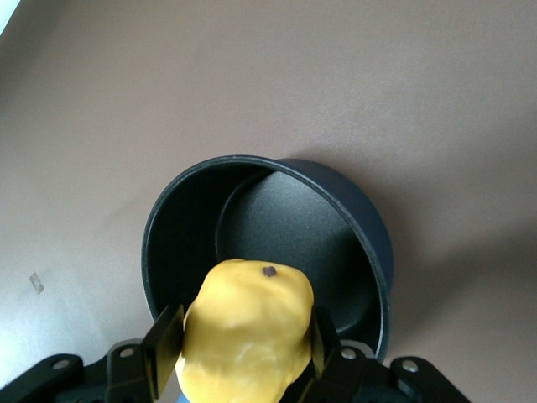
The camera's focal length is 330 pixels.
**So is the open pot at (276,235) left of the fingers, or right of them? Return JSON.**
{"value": "right"}

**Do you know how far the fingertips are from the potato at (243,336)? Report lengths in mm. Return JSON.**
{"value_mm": 28}

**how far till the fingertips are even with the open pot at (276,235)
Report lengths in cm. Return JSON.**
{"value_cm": 10.2}

